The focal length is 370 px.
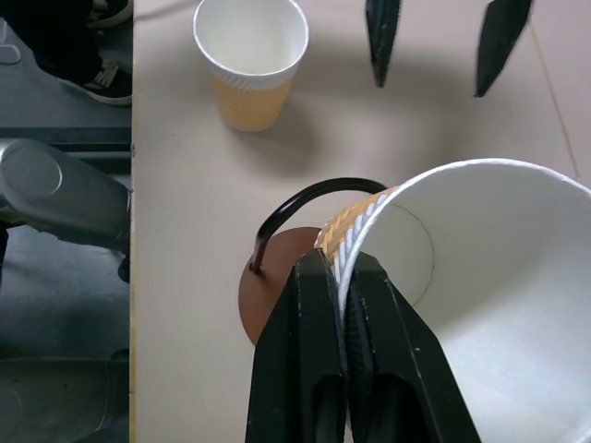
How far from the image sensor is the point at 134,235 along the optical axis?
275mm

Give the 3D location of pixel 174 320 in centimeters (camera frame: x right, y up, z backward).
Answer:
(-8.4, -7.1, -26.3)

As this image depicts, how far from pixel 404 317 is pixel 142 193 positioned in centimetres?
25.8

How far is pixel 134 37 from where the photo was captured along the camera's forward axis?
1.053ft

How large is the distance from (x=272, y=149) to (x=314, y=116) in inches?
1.93

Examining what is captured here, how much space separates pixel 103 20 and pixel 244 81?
43.85 inches

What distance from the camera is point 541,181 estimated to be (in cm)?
7.7

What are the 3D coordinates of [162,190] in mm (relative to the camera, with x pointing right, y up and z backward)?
(-101, 25, -286)

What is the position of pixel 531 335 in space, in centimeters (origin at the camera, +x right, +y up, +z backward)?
(7.8, -3.7, -11.7)

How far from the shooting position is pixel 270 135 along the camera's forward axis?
312mm

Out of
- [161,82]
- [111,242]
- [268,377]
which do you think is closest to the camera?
[268,377]

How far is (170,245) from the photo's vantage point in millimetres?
276

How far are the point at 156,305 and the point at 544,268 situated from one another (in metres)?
0.237

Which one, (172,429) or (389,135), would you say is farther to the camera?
(389,135)

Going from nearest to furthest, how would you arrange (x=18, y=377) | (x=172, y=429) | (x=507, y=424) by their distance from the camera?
(x=507, y=424) < (x=172, y=429) < (x=18, y=377)

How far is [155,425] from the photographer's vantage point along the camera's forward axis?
0.803 ft

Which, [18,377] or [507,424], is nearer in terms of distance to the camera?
[507,424]

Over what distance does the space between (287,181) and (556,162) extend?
0.871 feet

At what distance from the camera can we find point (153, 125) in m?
0.299

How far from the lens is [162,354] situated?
25.6cm

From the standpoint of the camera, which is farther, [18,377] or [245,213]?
[18,377]

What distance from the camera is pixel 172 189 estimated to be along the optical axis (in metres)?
0.287

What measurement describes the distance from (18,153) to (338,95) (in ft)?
1.108
